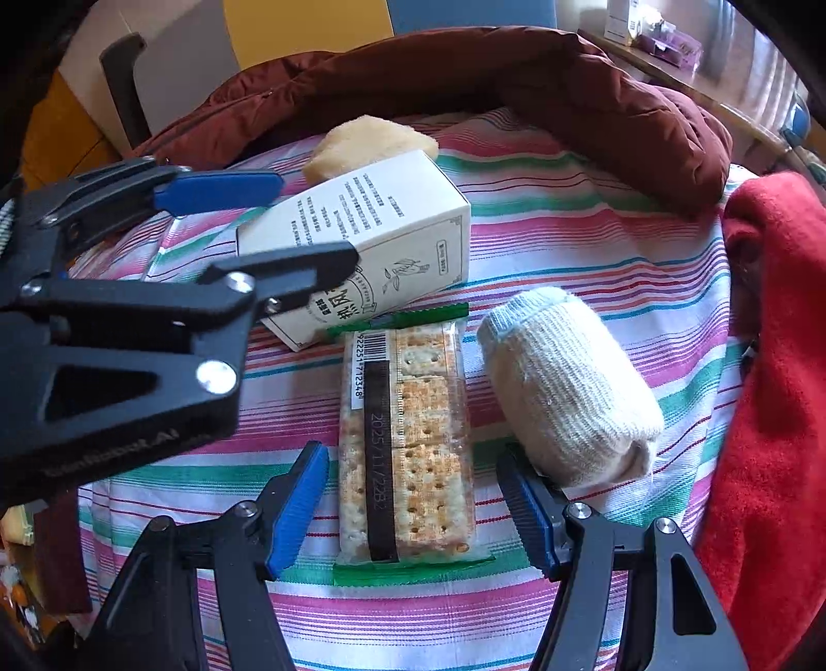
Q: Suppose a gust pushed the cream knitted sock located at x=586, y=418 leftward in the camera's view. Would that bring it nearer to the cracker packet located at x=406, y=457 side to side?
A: Yes
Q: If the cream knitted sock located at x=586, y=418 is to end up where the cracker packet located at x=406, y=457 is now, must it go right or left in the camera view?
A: Left
